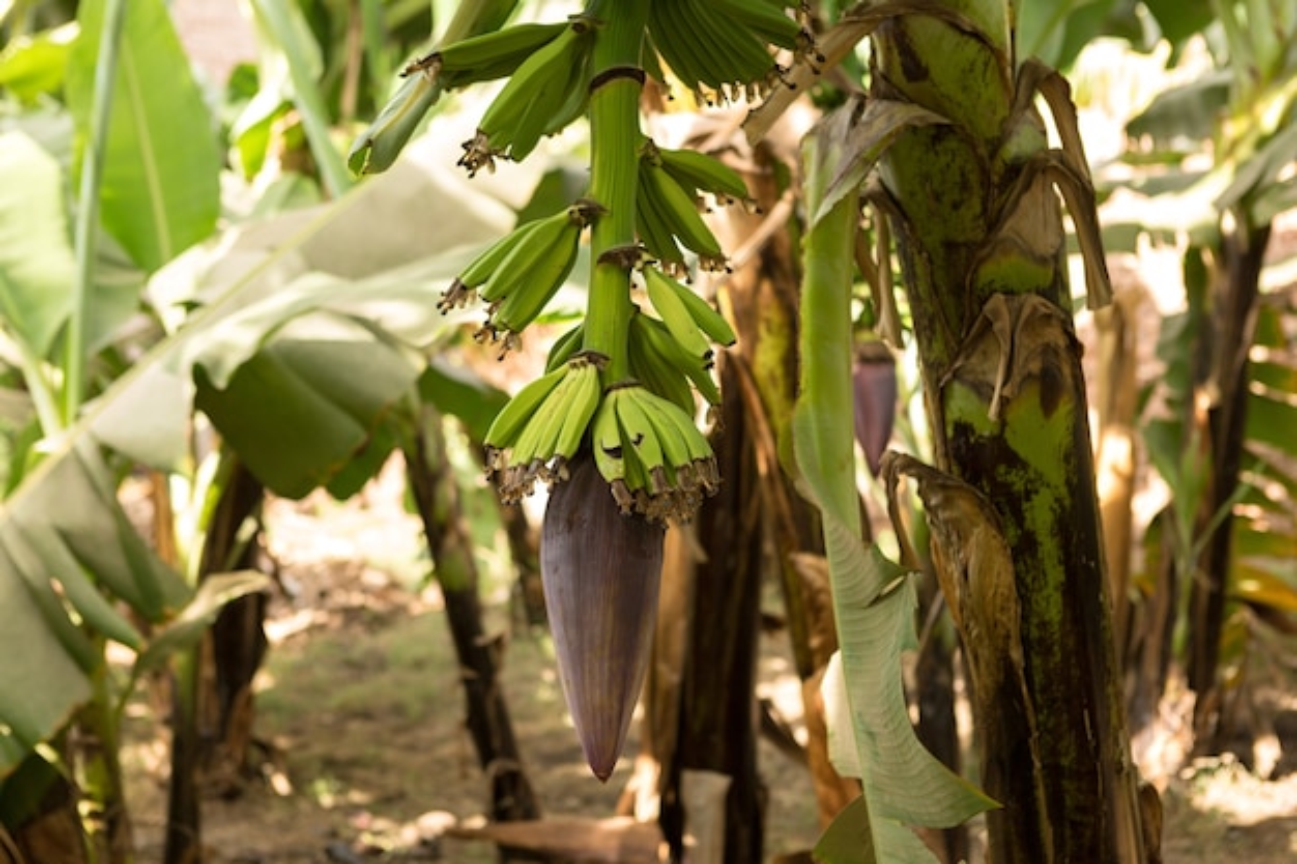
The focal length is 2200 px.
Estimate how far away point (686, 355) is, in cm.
165.9
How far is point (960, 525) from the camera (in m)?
2.087
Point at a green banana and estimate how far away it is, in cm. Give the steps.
Pixel: (485, 54)
Opposite edges: (405, 73), (566, 27)
Apparent size = √((566 − 405)² + (73 − 27)²) = 167 px
True size ≈ 12.9 cm
Distance from the camera = focal length × true size ÷ apparent size = 2200 × 12.9 ÷ 167 = 169.9 cm
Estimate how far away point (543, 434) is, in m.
1.558
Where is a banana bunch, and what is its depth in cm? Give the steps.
Pixel: (521, 272)
Opposite edges: (477, 332), (591, 202)
Apparent size = √((591 − 477)² + (332 − 202)²) = 173 px
True size ≈ 13.1 cm
Distance from the camera = focal length × true size ÷ apparent size = 2200 × 13.1 ÷ 173 = 166.6 cm
